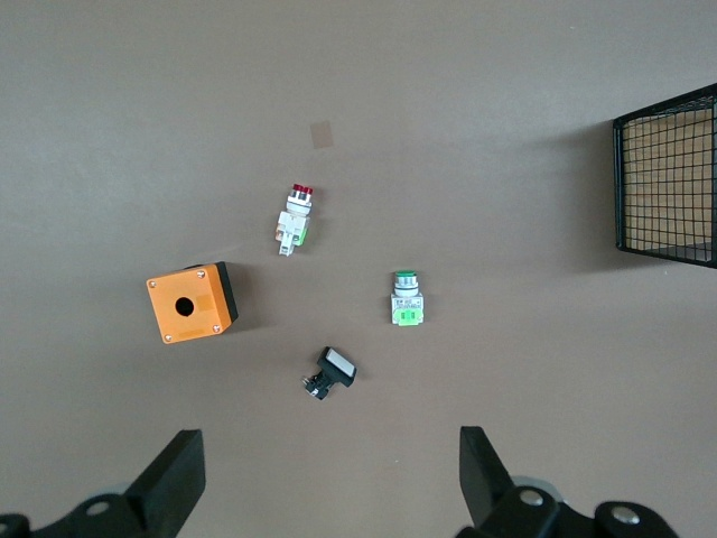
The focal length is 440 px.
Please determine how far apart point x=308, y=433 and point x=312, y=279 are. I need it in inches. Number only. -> 8.3
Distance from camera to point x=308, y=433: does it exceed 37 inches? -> No
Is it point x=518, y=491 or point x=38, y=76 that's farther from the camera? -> point x=38, y=76
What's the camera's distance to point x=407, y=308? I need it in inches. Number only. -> 20.6
